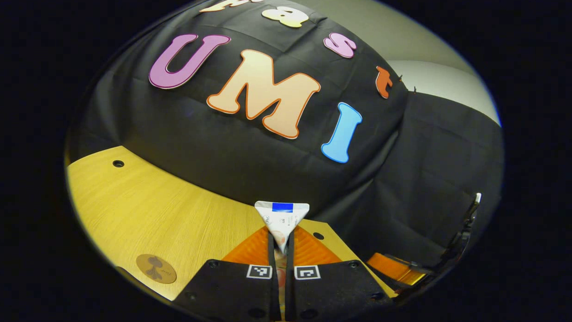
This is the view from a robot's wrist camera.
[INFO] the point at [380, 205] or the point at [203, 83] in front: The point at [203, 83].
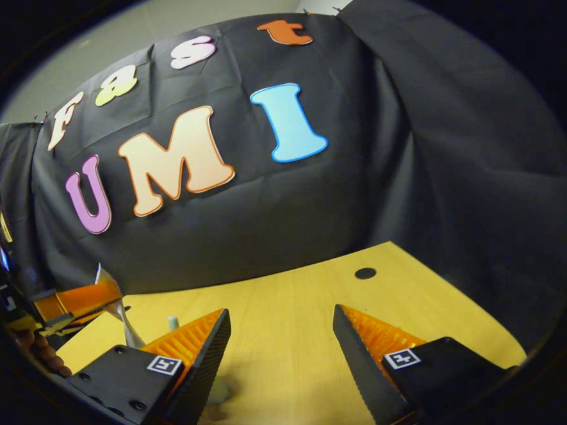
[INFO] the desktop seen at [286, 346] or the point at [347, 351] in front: The point at [347, 351].
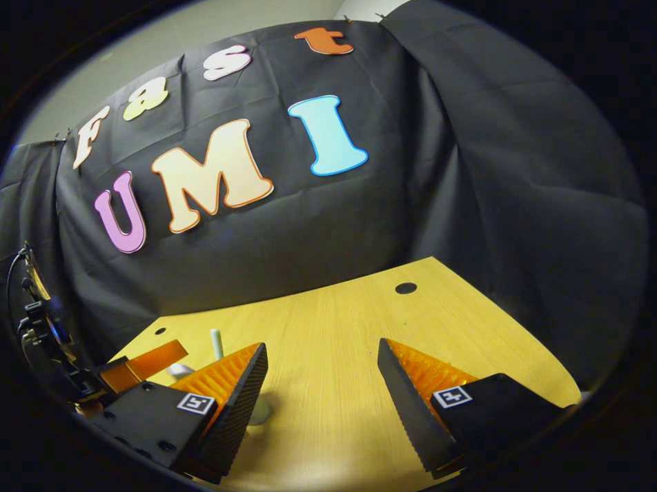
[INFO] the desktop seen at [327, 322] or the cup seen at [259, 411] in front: The cup.
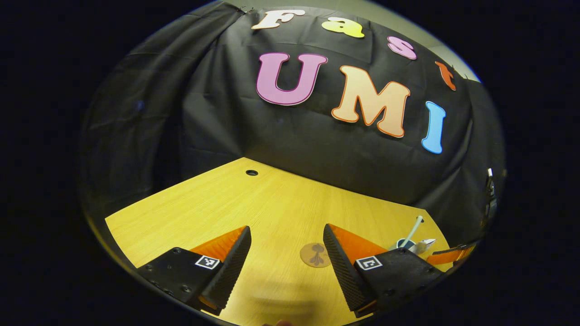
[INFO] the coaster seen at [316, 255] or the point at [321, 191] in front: The coaster seen at [316, 255].
